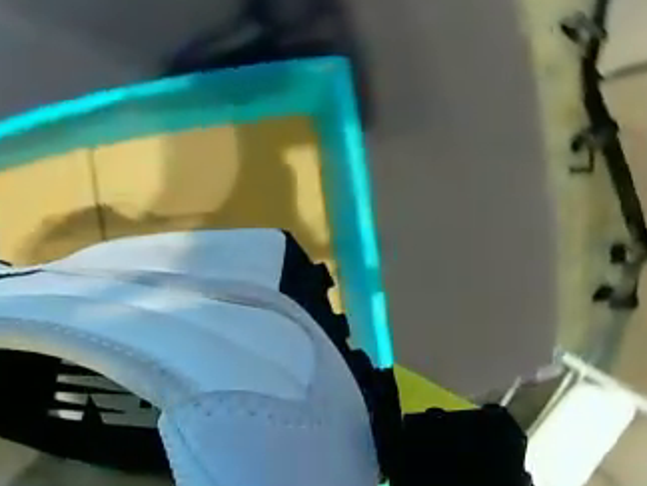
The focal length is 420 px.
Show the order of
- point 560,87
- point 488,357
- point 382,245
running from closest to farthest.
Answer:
point 382,245, point 488,357, point 560,87

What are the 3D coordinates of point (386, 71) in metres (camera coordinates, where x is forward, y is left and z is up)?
(0.368, -0.057, 0.160)

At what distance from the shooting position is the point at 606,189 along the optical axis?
125.3cm

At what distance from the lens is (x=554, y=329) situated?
43.3 centimetres

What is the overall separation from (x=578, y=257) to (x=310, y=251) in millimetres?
1274

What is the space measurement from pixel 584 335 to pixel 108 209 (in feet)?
5.14

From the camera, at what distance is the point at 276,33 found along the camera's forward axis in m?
0.35

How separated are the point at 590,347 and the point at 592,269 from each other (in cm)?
31.7

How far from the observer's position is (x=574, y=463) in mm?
965

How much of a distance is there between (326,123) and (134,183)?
0.607 feet

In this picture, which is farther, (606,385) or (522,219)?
(606,385)

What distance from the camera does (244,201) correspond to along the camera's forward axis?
36.8cm

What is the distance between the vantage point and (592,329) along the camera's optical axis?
1338mm

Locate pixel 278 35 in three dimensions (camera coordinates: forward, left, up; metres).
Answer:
(0.352, 0.044, 0.189)

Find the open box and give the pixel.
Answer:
[342,197]

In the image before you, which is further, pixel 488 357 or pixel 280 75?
pixel 488 357

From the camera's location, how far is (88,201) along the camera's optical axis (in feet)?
1.15

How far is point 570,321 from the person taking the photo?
1319mm
